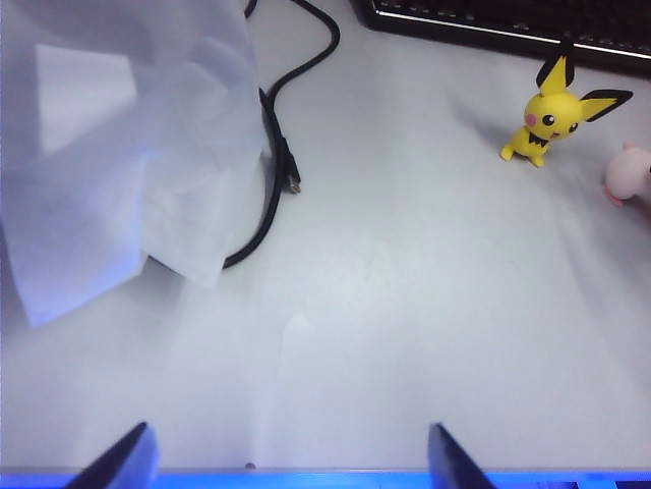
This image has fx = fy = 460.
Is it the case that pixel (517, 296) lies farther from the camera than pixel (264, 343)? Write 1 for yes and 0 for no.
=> 1
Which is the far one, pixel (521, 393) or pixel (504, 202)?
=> pixel (504, 202)
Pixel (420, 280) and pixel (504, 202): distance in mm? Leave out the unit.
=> 92
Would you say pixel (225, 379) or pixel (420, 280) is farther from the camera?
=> pixel (420, 280)
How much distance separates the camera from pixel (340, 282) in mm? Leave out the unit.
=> 211
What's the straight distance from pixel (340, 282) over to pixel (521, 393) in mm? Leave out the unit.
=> 95
